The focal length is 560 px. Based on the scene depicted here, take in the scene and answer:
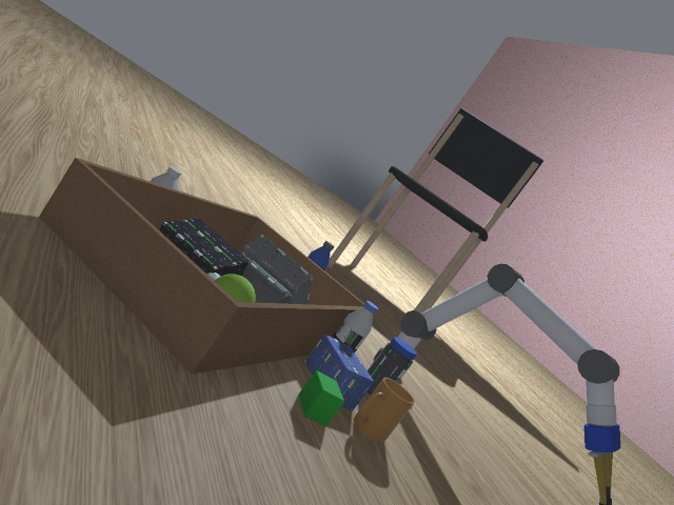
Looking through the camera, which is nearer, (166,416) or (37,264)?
(166,416)

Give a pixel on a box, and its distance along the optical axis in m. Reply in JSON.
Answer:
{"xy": [340, 369], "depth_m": 1.018}

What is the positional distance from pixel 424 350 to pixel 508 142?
3.355 feet

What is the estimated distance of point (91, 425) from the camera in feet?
1.895

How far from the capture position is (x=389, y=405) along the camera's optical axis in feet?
3.204

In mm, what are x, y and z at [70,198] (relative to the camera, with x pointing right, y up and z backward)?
(-436, 89, -918)

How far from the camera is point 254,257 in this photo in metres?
1.283

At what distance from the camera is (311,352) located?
111.5 centimetres

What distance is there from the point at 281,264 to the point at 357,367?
0.339 m

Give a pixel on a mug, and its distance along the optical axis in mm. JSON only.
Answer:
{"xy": [383, 410], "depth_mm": 979}

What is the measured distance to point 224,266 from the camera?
42.79 inches

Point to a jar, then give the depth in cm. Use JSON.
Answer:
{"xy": [392, 362], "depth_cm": 117.3}

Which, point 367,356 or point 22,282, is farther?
point 367,356

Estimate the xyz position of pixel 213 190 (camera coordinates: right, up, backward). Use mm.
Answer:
(-458, 228, -2078)

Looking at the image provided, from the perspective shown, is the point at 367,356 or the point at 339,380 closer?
the point at 339,380

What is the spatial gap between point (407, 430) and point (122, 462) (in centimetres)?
69.5

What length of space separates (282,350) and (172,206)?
393mm

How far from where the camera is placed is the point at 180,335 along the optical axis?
2.663ft

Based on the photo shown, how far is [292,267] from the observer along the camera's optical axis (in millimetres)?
1277

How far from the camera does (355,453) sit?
0.900 meters

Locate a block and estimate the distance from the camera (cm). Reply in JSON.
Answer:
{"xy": [320, 399], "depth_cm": 89.9}
